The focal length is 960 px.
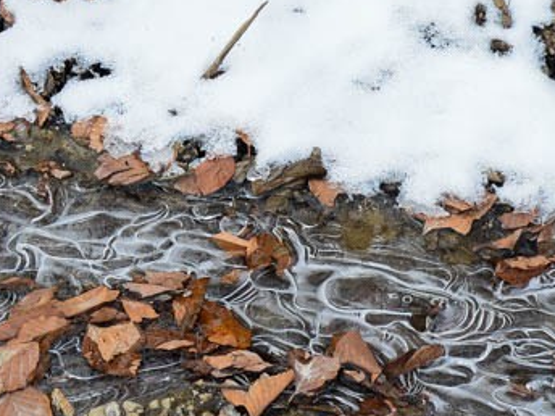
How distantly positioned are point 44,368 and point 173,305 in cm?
44

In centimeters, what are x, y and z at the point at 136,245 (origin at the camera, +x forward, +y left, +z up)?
(346, 49, -14)

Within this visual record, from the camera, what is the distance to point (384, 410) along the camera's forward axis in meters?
2.87

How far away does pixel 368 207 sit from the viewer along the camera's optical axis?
136 inches

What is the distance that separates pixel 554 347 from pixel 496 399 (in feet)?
0.96

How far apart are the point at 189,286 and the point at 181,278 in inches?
2.0

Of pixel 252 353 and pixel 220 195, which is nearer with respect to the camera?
pixel 252 353

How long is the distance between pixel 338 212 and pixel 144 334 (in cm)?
85

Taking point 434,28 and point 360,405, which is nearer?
point 360,405

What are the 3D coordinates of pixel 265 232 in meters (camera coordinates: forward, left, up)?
(3.45, 0.04, -0.09)

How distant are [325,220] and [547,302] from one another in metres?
0.85

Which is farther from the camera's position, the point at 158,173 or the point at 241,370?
the point at 158,173

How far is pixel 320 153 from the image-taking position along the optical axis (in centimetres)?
350

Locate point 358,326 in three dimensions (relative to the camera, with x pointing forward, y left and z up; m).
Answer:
(3.17, -0.27, -0.40)

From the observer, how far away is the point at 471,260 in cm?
332

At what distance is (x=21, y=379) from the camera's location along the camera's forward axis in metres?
2.96

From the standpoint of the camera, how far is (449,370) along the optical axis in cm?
303

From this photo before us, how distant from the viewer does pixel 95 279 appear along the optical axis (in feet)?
11.0

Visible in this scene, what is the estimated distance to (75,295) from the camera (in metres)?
3.28

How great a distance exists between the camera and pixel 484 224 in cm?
335

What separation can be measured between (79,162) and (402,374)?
151 centimetres
